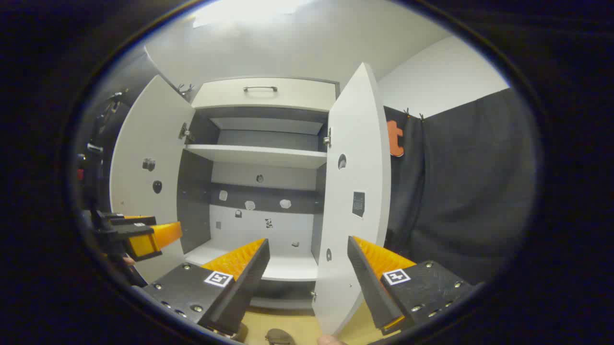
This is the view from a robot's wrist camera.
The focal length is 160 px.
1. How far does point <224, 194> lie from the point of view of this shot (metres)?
0.622
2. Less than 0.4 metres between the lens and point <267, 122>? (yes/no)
No.
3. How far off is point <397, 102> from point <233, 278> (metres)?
2.124
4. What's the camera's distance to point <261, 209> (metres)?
0.643
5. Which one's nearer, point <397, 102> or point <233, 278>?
point <233, 278>
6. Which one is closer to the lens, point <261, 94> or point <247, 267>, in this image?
point <247, 267>
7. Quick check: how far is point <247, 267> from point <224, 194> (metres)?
0.635
